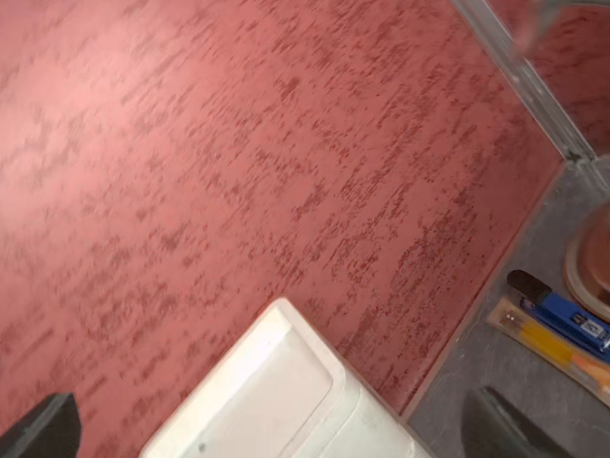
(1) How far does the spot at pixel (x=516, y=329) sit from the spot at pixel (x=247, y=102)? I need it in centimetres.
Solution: about 49.0 centimetres
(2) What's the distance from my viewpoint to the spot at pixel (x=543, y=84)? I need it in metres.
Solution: about 0.762 metres
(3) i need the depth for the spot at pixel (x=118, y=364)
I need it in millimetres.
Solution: about 522 millimetres
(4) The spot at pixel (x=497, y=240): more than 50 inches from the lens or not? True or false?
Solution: false
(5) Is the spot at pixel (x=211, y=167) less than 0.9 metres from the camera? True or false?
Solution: true
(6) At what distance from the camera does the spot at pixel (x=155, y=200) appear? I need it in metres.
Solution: about 0.529 metres
